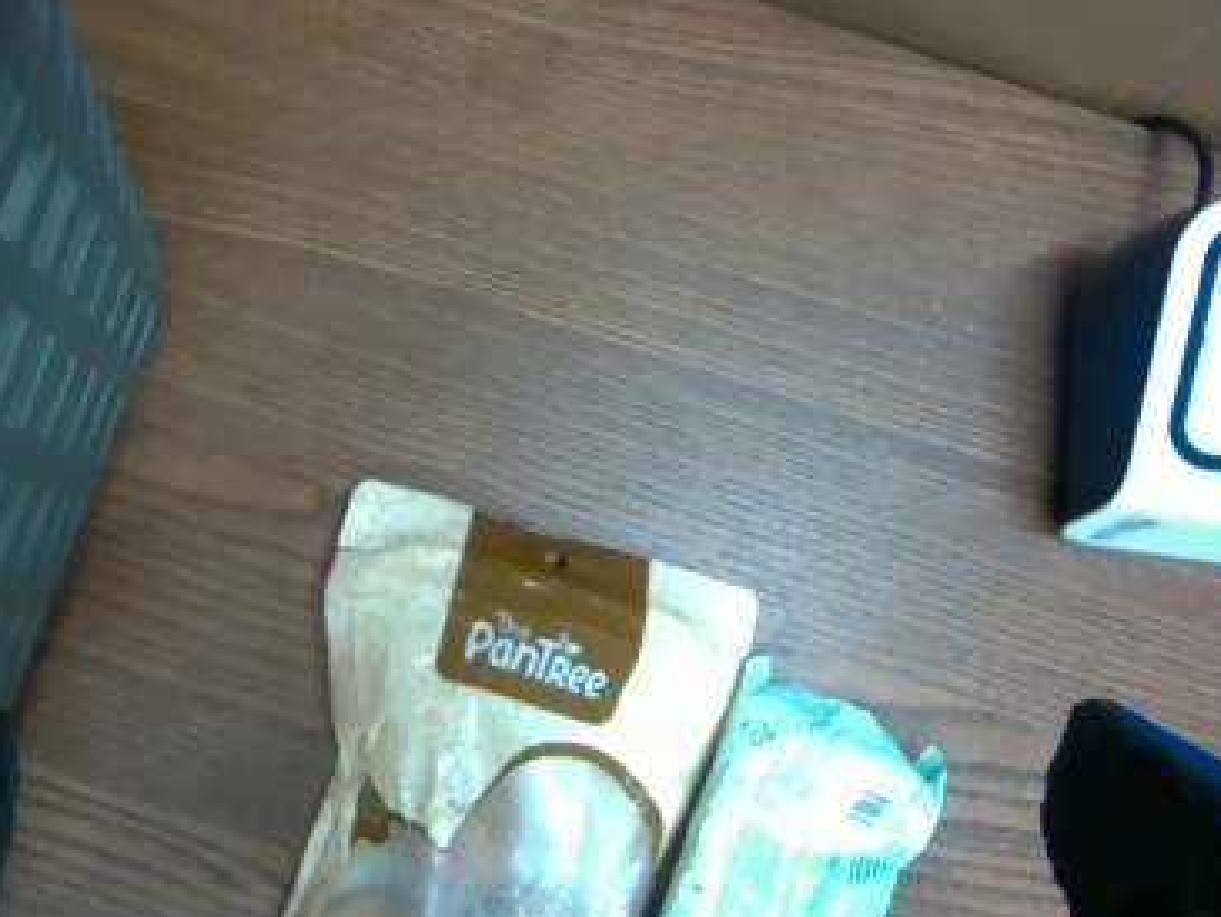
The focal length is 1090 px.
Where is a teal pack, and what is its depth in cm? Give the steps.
Location: (821, 808)
Endpoints: (695, 806), (893, 878)
Size in the image = √((893 - 695)² + (878 - 806)²) = 211 px
Actual size ≈ 7.5 cm
Distance from the camera = focal length · actual size / size in the image = 1090 · 7.5 / 211 = 38.7 cm
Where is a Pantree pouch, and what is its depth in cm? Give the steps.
Location: (536, 650)
Endpoints: (334, 725), (677, 817)
Size in the image = √((677 - 334)² + (817 - 725)²) = 355 px
Actual size ≈ 12.2 cm
Distance from the camera = focal length · actual size / size in the image = 1090 · 12.2 / 355 = 37.5 cm
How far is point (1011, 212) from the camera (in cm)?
44.9
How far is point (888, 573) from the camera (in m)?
0.413
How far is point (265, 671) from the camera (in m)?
0.393
